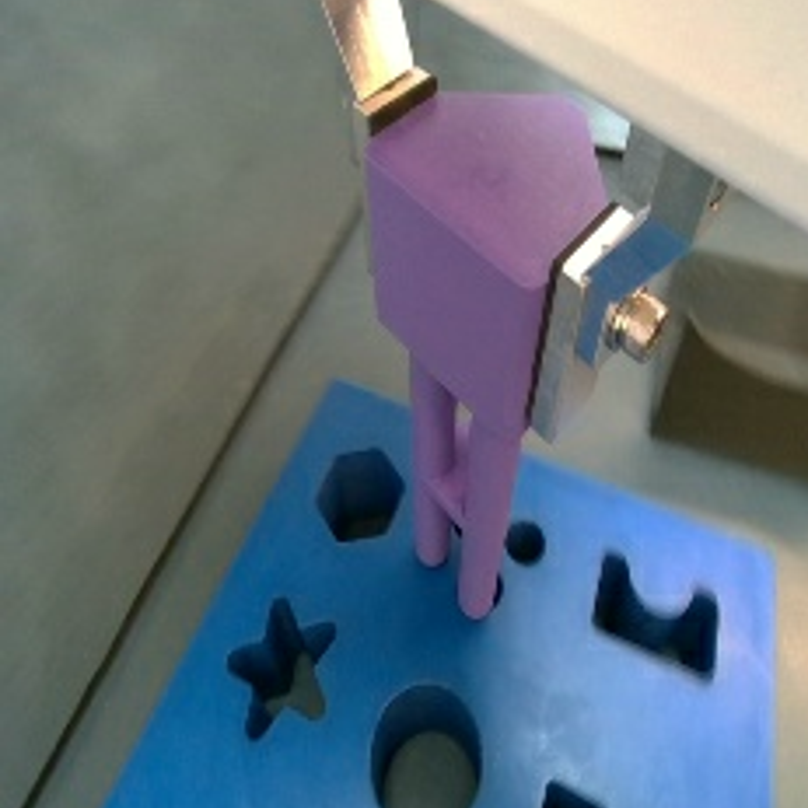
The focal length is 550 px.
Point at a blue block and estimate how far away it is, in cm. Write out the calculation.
Position in the image: (617, 694)
Opposite edges: (201, 629), (771, 629)
Size in pixels = 771 - 201 = 570 px
True size ≈ 24.2 cm
Distance from the camera = focal length * true size / size in pixels = 550 * 24.2 / 570 = 23.4 cm
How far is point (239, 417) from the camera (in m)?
0.354
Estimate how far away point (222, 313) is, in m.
0.346
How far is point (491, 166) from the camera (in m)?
0.136
